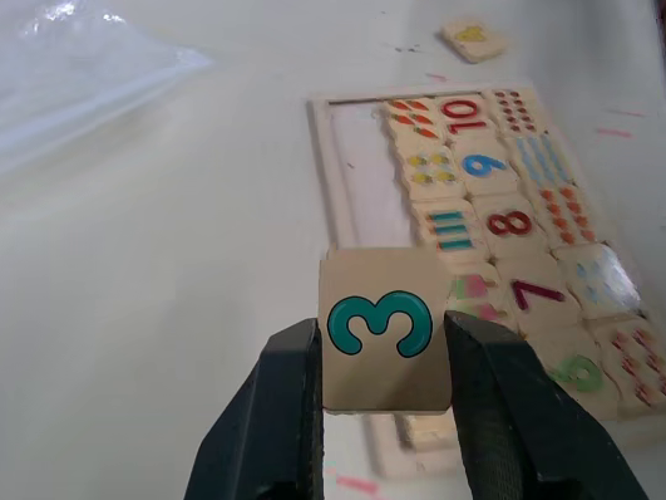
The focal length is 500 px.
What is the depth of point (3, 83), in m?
0.256
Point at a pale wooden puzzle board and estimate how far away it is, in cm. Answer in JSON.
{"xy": [370, 207], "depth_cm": 23.1}
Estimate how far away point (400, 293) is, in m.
0.100
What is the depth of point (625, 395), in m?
0.189
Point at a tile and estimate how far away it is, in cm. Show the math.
Position in the image: (532, 279)
Edge pixels: (526, 258), (553, 327)
Span in pixels = √((553 − 526)² + (327 − 258)²) = 74 px
Actual span ≈ 3.3 cm
Distance = focal length × actual span ÷ span in pixels = 500 × 3.3 ÷ 74 = 22.3 cm
